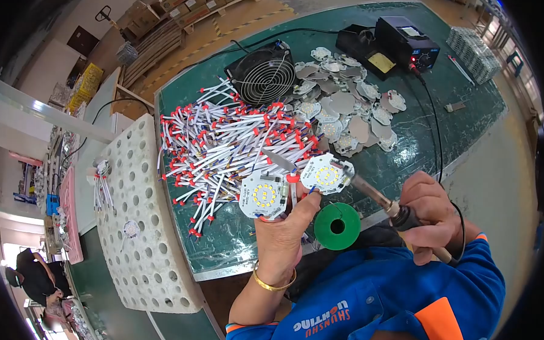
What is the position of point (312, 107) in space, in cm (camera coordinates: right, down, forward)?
(7.8, -12.0, 33.7)

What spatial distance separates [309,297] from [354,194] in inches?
8.00

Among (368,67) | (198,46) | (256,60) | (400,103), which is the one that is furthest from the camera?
(198,46)

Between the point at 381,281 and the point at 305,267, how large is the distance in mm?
212

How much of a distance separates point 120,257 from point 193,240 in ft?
0.955

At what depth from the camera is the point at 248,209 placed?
0.180m

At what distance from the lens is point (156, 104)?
49.2 cm

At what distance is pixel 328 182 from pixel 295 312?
23.3cm

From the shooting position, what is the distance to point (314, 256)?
1.281 ft

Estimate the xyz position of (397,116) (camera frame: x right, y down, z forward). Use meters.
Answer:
(0.266, -0.112, 0.316)

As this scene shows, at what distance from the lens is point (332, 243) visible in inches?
9.51

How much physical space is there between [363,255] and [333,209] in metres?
0.182

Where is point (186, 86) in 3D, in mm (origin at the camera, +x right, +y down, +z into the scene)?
(-251, -248, 469)

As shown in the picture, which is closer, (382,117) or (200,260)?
(382,117)

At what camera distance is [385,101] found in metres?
0.319

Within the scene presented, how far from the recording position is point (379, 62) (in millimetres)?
328

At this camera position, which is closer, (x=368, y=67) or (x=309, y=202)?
(x=309, y=202)

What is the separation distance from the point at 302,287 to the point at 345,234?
244 mm

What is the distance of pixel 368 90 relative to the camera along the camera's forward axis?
0.325 meters

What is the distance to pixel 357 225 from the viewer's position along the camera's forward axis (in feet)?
0.785

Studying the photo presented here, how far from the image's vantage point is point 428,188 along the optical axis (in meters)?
0.136

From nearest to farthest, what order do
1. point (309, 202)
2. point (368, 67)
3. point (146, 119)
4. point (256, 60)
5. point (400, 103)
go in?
point (309, 202) < point (256, 60) < point (400, 103) < point (368, 67) < point (146, 119)

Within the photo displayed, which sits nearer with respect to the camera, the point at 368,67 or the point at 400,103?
the point at 400,103
